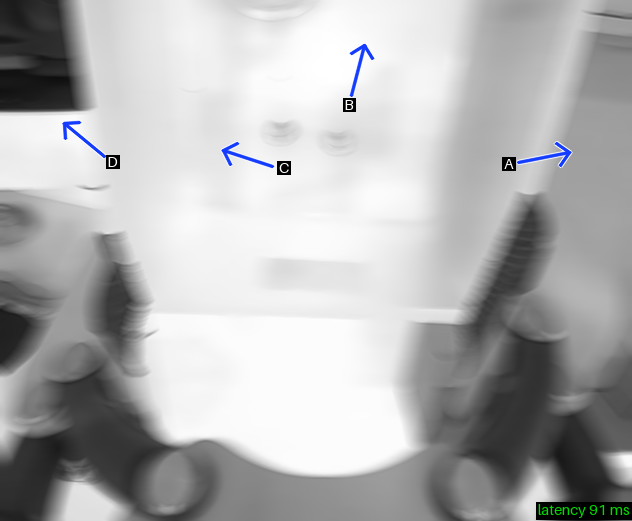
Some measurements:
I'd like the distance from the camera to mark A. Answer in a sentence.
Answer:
Mark A has a depth from the camera of 26.0 cm.
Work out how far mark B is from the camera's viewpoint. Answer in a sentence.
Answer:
Mark B is at a depth of 22.3 cm.
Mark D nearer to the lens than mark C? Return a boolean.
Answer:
false
